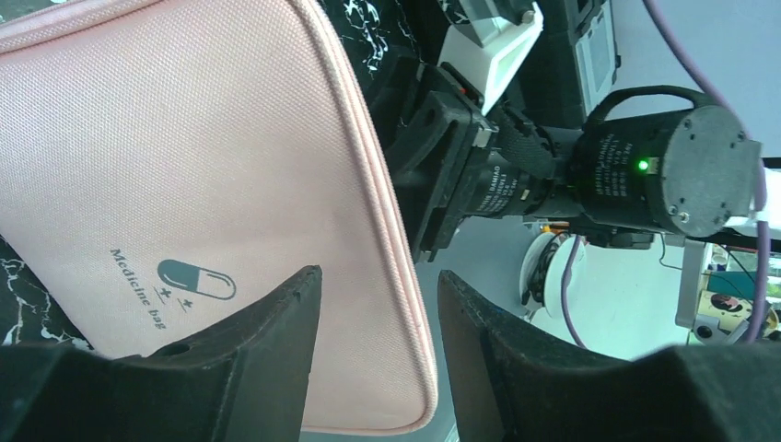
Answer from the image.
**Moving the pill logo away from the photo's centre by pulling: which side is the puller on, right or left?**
left

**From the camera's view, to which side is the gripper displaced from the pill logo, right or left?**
right

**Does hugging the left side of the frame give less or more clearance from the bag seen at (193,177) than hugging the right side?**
less

